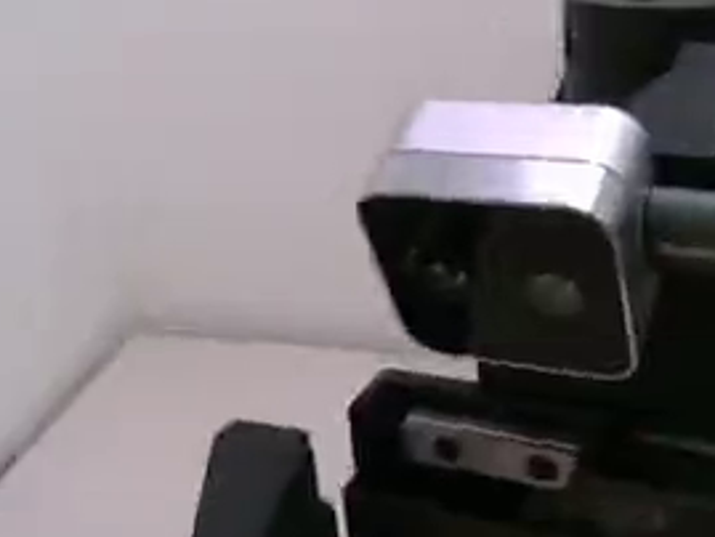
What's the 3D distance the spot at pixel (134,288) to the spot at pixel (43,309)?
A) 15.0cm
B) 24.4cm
A

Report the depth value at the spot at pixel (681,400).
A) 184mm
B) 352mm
A

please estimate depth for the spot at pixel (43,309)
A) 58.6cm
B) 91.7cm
B

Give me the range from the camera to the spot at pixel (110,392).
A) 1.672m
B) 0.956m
B

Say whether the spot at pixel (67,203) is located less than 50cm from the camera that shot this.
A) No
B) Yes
A

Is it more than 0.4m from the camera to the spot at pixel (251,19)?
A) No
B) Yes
B

